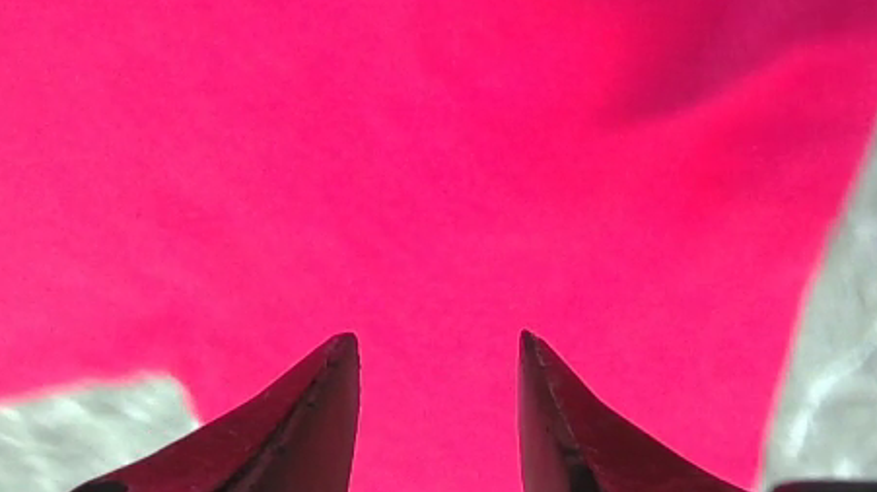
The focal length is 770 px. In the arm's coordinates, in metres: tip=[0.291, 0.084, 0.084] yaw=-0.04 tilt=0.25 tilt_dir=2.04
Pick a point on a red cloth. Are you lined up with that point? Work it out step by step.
Red cloth: pixel (210, 82)
Going straight down, the gripper lands at: (479, 166)
Gap right in the image: about -0.070 m
Gap up in the image: about 0.021 m
Image right, in the arm's axes = (cos(yaw), sin(yaw)) = (cos(-0.04), sin(-0.04)) = (0.999, -0.040)
Image up, in the arm's axes = (-sin(yaw), cos(yaw)) = (0.040, 0.999)
Move = gap right * image right + gap up * image up = -0.070 * (0.999, -0.040) + 0.021 * (0.040, 0.999) = (-0.069, 0.024) m
Goal = tip + move = (0.291, 0.084) + (-0.069, 0.024) = (0.222, 0.108) m
Distance to move = sqrt((-0.069)^2 + 0.024^2) = 0.073 m
Lined up (within 0.02 m)? 0.073 >= 0.02, so no
